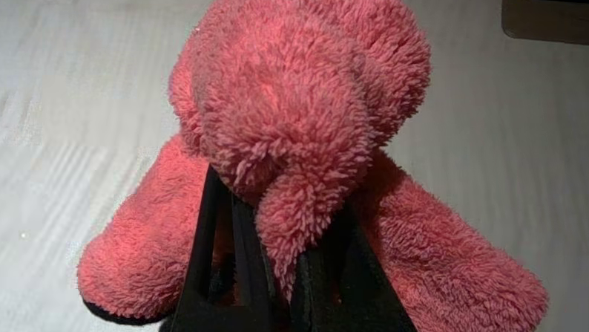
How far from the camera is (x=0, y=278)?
0.986ft

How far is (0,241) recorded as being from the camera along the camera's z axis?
0.313 meters

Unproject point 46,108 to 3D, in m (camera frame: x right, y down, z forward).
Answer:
(-0.202, -0.047, 0.366)

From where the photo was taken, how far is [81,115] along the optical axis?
362mm

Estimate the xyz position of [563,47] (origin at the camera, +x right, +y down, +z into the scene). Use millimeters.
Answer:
(195, -86, 377)

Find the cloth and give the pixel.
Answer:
(298,94)

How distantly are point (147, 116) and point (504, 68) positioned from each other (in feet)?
0.875

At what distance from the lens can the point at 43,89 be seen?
375mm

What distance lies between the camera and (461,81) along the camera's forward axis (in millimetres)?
364

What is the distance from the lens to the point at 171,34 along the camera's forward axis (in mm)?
397

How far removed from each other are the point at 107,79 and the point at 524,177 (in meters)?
0.315

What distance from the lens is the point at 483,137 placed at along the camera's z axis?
1.124 ft

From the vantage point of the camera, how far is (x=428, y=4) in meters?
0.400

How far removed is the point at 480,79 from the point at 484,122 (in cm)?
3.6

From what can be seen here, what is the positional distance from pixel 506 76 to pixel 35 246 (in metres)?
0.356

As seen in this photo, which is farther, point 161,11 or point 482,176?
point 161,11

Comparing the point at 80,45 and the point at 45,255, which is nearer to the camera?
the point at 45,255

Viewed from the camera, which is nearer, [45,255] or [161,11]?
[45,255]
